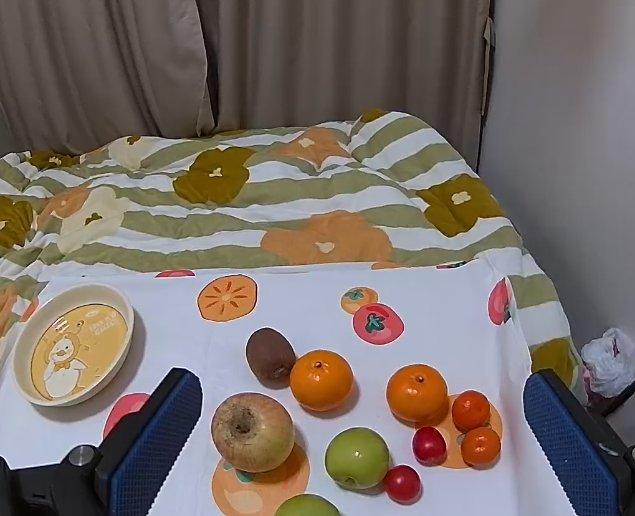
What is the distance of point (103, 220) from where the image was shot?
0.960 meters

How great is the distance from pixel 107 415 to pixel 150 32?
1.234m

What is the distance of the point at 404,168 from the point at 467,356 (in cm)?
78.3

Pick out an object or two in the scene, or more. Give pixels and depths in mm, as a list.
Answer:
- brown kiwi (270, 356): 370 mm
- cream plate (74, 344): 421 mm
- reddish apple (252, 431): 284 mm

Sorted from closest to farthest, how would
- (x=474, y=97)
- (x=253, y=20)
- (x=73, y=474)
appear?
1. (x=73, y=474)
2. (x=253, y=20)
3. (x=474, y=97)

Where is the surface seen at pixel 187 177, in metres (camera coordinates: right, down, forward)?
(-0.395, -0.241, 1.088)

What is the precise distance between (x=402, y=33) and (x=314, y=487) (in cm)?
138.8

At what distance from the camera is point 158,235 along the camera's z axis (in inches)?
36.11

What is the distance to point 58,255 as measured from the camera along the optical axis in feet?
2.916

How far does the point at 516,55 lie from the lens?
992mm

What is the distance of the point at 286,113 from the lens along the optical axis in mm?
1398

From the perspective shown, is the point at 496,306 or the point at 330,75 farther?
the point at 330,75

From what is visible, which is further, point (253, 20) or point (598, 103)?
point (253, 20)

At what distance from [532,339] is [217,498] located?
554 millimetres

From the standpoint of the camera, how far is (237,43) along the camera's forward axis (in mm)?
1167

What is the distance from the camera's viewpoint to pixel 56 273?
32.98 inches

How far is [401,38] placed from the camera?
1207mm

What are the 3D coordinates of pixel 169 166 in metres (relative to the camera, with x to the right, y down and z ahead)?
(-0.493, -0.299, 1.174)
